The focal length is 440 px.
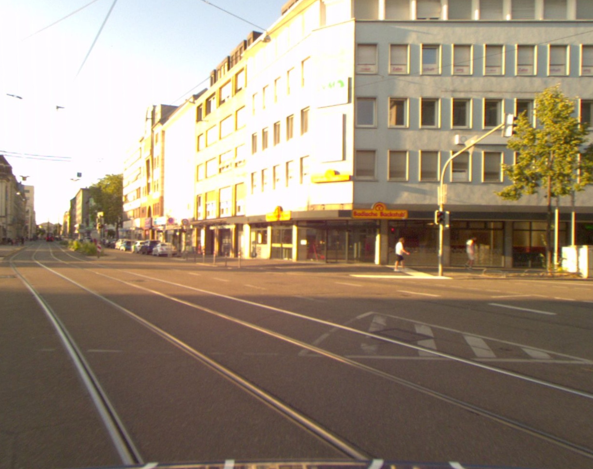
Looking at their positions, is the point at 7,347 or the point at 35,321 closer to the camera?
the point at 7,347

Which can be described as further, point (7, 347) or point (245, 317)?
point (245, 317)

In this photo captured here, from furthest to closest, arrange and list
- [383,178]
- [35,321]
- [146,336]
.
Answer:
[383,178], [35,321], [146,336]

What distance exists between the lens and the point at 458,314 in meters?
10.9

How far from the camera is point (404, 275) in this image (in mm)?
22856

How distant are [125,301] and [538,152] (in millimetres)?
21738

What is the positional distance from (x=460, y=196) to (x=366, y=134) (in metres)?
6.44

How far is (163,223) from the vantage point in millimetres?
53208

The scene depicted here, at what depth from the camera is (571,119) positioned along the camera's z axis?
22356 millimetres

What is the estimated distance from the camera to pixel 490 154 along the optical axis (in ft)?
89.4

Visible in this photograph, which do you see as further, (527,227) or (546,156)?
(527,227)

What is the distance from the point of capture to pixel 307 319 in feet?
30.2

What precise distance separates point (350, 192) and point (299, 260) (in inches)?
221

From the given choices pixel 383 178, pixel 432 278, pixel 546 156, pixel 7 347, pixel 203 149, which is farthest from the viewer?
pixel 203 149

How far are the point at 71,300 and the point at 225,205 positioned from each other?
82.8ft

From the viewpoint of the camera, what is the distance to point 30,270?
1910 centimetres

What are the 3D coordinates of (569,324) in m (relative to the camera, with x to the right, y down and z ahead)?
(5.65, 1.91, 10.33)

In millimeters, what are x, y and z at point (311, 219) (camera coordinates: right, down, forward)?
(618, -831, 24839)

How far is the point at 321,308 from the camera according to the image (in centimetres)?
1066

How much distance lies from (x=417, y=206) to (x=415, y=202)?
0.24 metres

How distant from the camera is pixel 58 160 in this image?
27.9m

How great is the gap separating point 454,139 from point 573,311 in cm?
1674

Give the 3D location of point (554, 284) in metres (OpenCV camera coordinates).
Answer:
(10.66, 2.14, 20.53)
